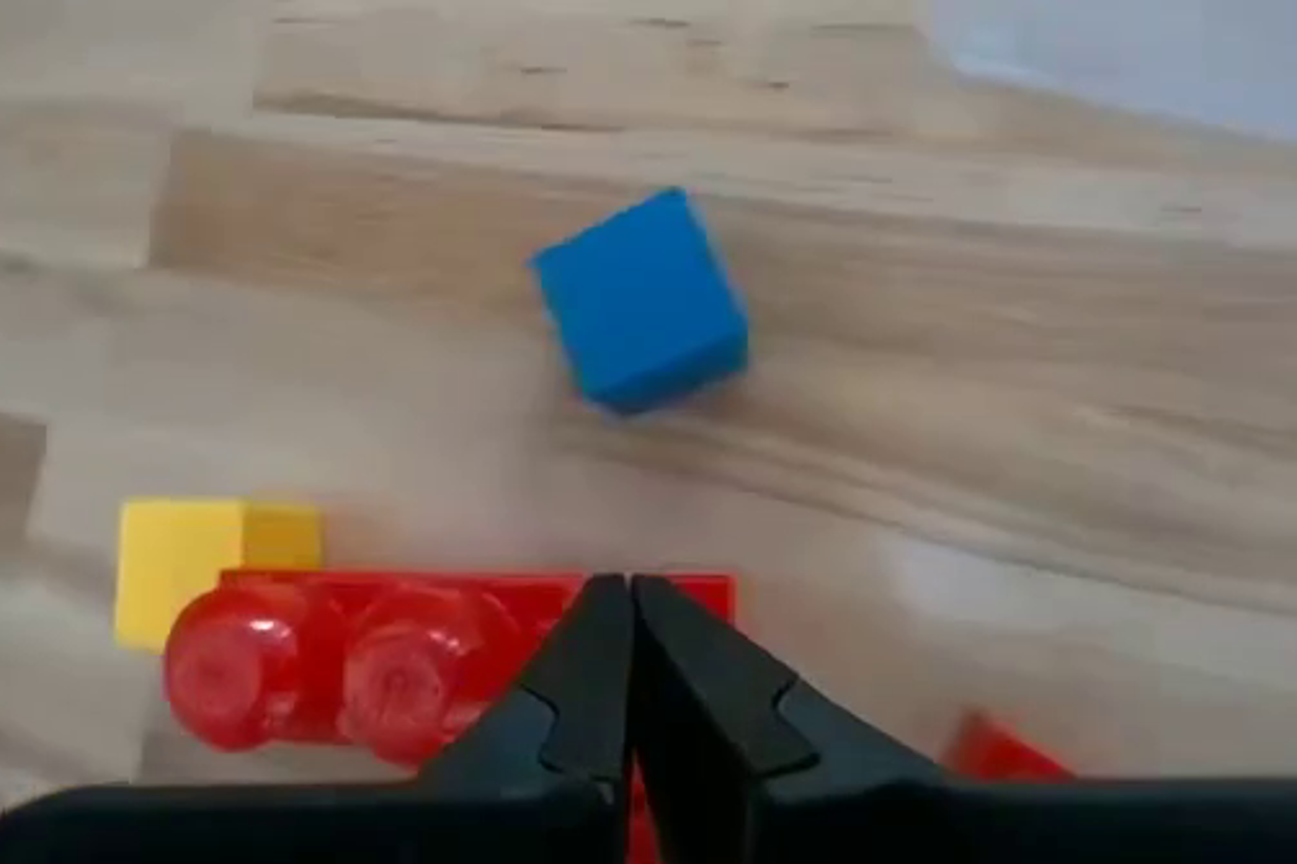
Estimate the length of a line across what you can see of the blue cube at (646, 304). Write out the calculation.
Actual span ≈ 3.0 cm
Opposite edges: (564, 343), (720, 271)
Apparent span = √((720 − 564)² + (343 − 271)²) = 172 px
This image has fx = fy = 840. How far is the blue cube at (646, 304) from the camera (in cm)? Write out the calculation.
Depth = focal length × actual span / apparent span = 840 × 3.0 / 172 = 14.7 cm
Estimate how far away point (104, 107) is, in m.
0.225
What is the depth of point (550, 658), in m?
0.080
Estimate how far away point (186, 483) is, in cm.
20.7
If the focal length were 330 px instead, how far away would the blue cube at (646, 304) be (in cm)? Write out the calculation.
Depth = focal length × actual span / apparent span = 330 × 3.0 / 172 = 5.8 cm
